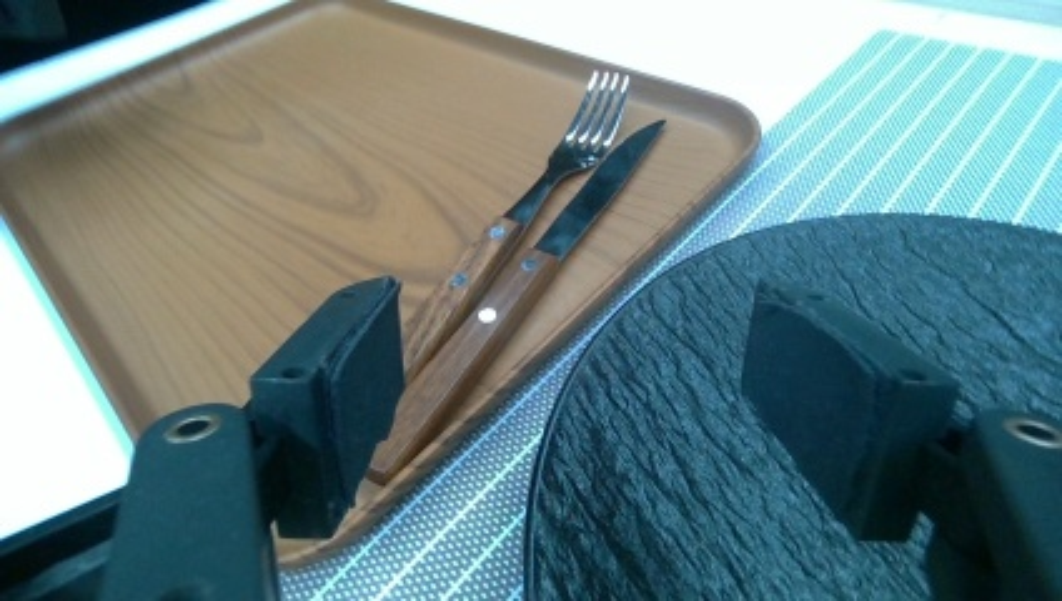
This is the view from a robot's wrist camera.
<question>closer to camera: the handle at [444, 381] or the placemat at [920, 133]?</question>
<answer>handle</answer>
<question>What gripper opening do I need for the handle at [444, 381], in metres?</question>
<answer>0.014</answer>
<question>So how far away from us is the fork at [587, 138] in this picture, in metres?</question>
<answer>0.255</answer>
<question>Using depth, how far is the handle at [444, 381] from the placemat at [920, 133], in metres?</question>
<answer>0.233</answer>
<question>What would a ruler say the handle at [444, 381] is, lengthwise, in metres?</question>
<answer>0.095</answer>
